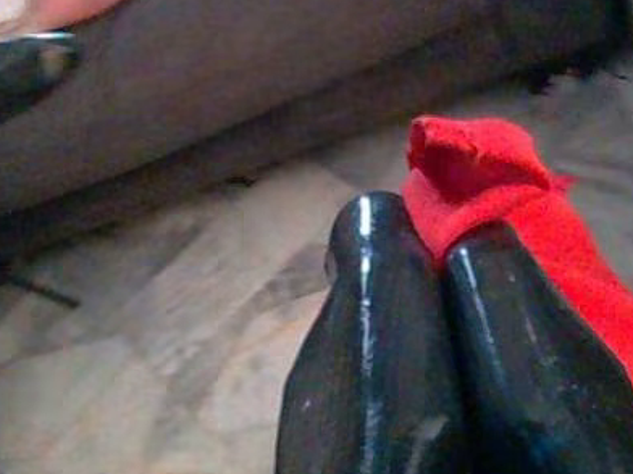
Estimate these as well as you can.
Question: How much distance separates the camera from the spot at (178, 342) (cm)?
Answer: 129.2 centimeters

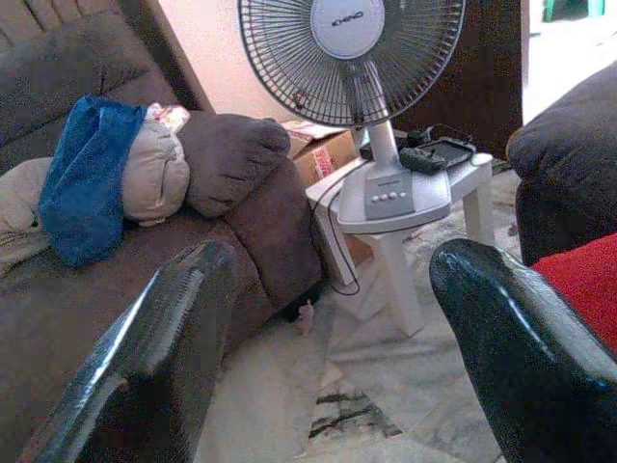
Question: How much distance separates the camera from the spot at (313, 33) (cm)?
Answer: 55.7 centimeters

